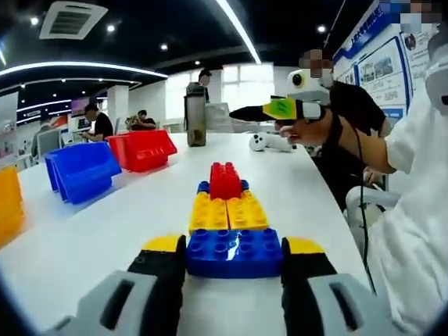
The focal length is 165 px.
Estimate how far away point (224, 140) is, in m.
0.737
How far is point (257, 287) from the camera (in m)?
0.087
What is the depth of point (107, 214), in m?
0.161
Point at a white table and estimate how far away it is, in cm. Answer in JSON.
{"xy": [123, 226], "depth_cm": 14.4}
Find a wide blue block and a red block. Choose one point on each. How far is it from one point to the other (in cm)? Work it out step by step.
Wide blue block: at (234, 262), depth ≈ 8.8 cm
Red block: at (225, 179), depth ≈ 16.6 cm
Difference in the image plane ≈ 4.4 cm
Depth difference = 16.6 − 8.8 = 7.8 cm
Distance = √(difference in the image plane² + depth difference²) = √(4.4² + 7.8²) = 9.0 cm
